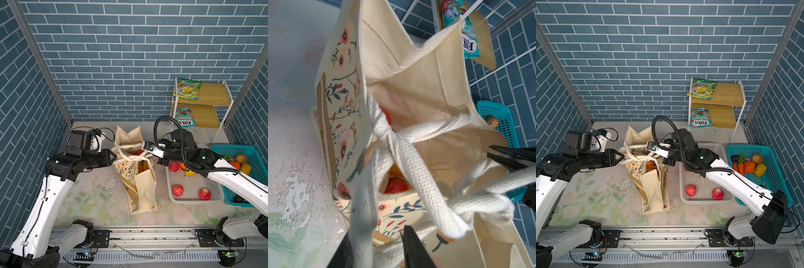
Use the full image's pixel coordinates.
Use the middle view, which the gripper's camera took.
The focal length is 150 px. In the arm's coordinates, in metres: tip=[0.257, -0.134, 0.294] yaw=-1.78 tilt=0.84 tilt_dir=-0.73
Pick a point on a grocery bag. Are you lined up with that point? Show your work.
Grocery bag: at (414, 92)
Where the gripper would land, going straight down: (315, 199)
Gap right in the image ~ 0.115 m
Gap up in the image ~ 0.170 m
Image right, in the arm's axes = (cos(yaw), sin(yaw)) = (cos(-1.78), sin(-1.78)) = (-0.208, -0.978)
Image up, in the arm's axes = (-sin(yaw), cos(yaw)) = (0.978, -0.208)
Move = gap right * image right + gap up * image up = 0.115 * (-0.208, -0.978) + 0.170 * (0.978, -0.208) = (0.142, -0.148) m
New position = tip + move = (0.257, -0.134) + (0.142, -0.148) = (0.399, -0.282) m
Distance to move = sqrt(0.142**2 + (-0.148)**2) = 0.205 m
Lined up (within 0.02 m)? 0.205 >= 0.02, so no
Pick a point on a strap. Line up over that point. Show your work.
Strap: at (532, 176)
Where the gripper would land, going straight down: (315, 199)
Gap right in the image ~ 0.134 m
Gap up in the image ~ 0.034 m
Image right, in the arm's axes = (cos(yaw), sin(yaw)) = (cos(-1.78), sin(-1.78)) = (-0.208, -0.978)
Image up, in the arm's axes = (-sin(yaw), cos(yaw)) = (0.978, -0.208)
Move = gap right * image right + gap up * image up = 0.134 * (-0.208, -0.978) + 0.034 * (0.978, -0.208) = (0.005, -0.138) m
New position = tip + move = (0.257, -0.134) + (0.005, -0.138) = (0.262, -0.272) m
Distance to move = sqrt(0.005**2 + (-0.138)**2) = 0.138 m
Already lined up (within 0.02 m)? 0.138 >= 0.02, so no
